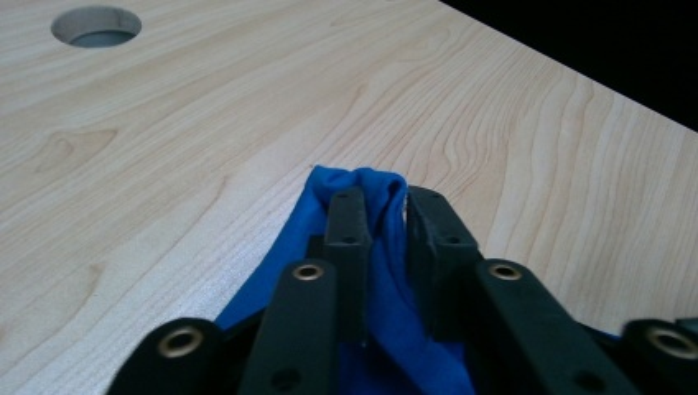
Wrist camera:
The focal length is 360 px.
Input: farther from camera: pixel x=228, y=71 than pixel x=78, y=280?
[A] No [B] Yes
Output: B
Input: Pixel x=229, y=188 — depth?
[A] 8.4cm [B] 17.2cm
Output: B
Input: For this image, determine the depth of pixel x=201, y=188.
[A] 16.9cm [B] 6.0cm [C] 28.4cm [D] 10.1cm
Output: A
Input: Could you estimate how much farther pixel x=214, y=22 is from the camera than pixel x=552, y=331?
[A] 39.7cm [B] 19.8cm
Output: B
Input: Estimate how far pixel x=228, y=71 lies from pixel x=552, y=331 in the physical scene.
[A] 22.3cm [B] 10.8cm
Output: A
Input: Estimate the distance that separates pixel x=78, y=280 and pixel x=595, y=231.
[A] 24.8cm [B] 16.3cm
Output: A
Input: Pixel x=595, y=231 is how far from the camera?
[A] 19.6cm [B] 31.4cm [C] 50.3cm
Output: A
